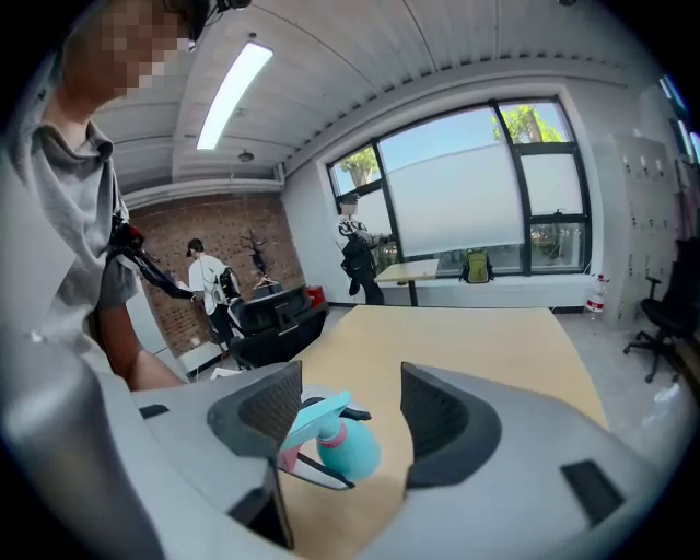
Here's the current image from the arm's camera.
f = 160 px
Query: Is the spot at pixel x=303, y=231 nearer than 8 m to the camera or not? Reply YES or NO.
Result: YES
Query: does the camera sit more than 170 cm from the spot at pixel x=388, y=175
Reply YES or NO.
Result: YES
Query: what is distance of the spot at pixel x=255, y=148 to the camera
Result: 193.0 cm
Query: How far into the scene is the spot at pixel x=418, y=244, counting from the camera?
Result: 234.1 cm
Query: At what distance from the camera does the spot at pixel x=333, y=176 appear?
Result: 268.7 cm
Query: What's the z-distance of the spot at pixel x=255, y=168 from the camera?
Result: 252.4 cm
